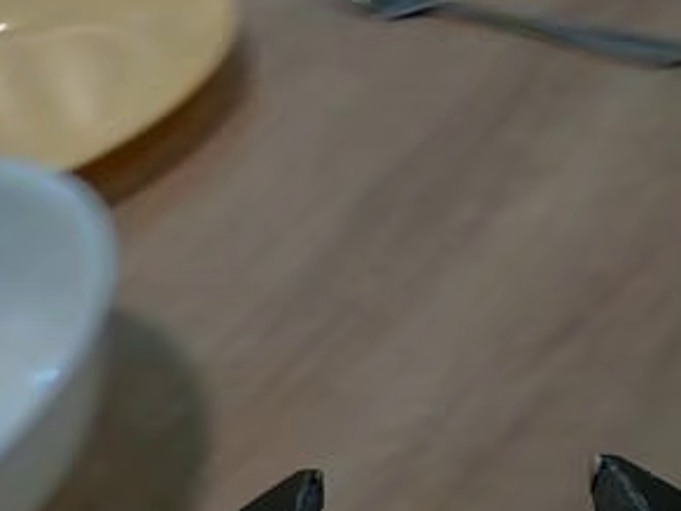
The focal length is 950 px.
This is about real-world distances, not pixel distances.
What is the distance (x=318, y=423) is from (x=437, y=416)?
3.0 cm

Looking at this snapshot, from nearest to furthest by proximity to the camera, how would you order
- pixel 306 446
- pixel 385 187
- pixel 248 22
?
pixel 306 446 → pixel 385 187 → pixel 248 22

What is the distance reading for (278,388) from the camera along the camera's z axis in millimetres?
252

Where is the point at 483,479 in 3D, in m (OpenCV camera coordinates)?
(0.033, 0.052, 0.217)

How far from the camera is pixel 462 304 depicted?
266mm

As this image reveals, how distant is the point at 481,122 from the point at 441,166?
0.028 meters

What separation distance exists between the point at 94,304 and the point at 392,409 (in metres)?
0.078

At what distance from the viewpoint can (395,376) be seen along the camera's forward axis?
248mm

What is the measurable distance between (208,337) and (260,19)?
20.2 centimetres

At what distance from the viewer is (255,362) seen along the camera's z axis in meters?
0.261

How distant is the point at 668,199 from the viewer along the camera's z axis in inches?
11.26

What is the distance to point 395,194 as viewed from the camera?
313mm

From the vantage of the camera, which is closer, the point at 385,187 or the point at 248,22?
the point at 385,187

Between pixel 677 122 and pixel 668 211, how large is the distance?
48 millimetres

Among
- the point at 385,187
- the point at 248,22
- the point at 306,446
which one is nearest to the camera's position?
the point at 306,446

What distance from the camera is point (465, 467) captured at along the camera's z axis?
0.221m

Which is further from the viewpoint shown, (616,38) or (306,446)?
(616,38)

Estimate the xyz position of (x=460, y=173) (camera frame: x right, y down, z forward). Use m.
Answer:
(0.039, -0.026, 0.316)

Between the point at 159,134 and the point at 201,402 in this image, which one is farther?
the point at 159,134

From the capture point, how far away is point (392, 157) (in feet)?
1.084

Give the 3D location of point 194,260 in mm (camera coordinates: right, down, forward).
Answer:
(-46, 2, 304)

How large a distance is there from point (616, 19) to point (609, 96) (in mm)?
56

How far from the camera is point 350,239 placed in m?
0.299
